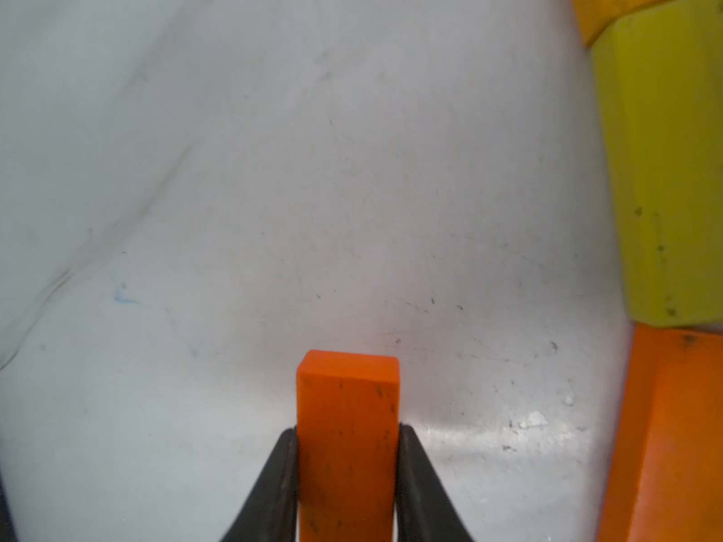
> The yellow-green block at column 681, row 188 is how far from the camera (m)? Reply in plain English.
0.093 m.
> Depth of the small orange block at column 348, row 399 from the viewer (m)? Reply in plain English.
Close to 0.082 m.
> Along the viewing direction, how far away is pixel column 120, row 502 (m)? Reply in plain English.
It's roughly 0.159 m from the lens.
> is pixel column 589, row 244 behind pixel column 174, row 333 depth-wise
Nope.
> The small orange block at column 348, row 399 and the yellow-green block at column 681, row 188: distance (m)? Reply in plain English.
0.112 m
